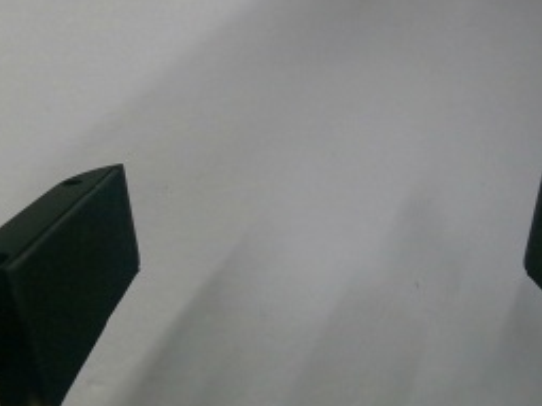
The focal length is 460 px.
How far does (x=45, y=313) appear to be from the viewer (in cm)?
7.2

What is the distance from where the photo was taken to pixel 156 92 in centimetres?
16.7

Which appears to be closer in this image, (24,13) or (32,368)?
(32,368)

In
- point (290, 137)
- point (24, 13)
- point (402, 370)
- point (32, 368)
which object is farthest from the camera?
point (24, 13)

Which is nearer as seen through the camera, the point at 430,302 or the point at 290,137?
the point at 430,302

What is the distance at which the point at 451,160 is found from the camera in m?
0.14

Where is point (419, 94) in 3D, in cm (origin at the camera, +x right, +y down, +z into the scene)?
(5.3, -3.8, 15.9)

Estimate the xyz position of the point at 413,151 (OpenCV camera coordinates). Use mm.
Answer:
(46, -17, 147)

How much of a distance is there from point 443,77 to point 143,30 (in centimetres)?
11.7

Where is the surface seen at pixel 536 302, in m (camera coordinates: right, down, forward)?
(0.072, 0.027, 0.120)

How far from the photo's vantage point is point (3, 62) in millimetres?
180

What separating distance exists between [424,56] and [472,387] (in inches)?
4.61

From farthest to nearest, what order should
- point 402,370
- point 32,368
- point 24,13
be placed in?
point 24,13 > point 402,370 > point 32,368

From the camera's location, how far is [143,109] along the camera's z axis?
16.3 cm

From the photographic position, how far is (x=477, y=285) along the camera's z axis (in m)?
0.12

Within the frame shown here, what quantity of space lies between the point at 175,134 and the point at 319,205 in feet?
0.18

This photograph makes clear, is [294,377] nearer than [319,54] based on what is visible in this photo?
Yes

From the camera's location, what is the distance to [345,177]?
0.14 metres

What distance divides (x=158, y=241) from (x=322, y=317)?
5.2 cm

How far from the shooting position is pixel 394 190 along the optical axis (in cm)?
14.0

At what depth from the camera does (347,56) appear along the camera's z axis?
0.560 feet

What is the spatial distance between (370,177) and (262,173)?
34 millimetres

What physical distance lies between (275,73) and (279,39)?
1.9 cm
